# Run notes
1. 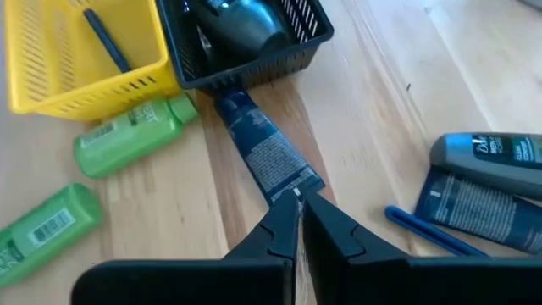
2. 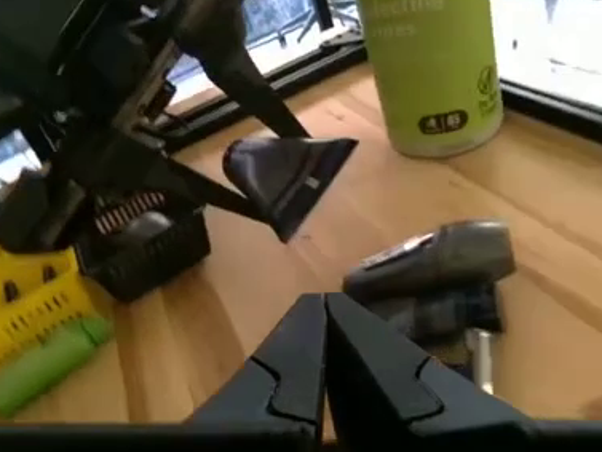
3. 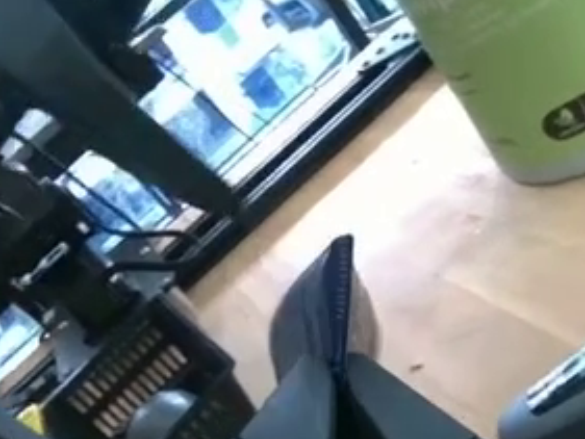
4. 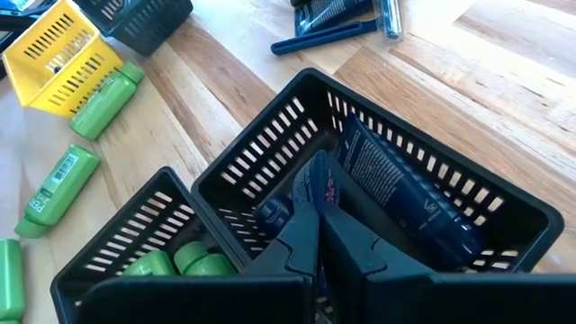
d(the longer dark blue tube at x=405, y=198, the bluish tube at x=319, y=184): 7.7 cm
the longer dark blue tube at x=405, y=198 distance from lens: 15.7 cm
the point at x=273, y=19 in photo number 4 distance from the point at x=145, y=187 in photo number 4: 21.6 cm
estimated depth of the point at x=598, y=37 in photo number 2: 231.8 cm
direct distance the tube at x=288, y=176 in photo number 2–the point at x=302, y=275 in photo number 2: 20.3 cm
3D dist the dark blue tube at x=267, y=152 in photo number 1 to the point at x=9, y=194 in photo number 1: 22.2 cm
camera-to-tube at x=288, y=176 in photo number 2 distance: 20.2 cm
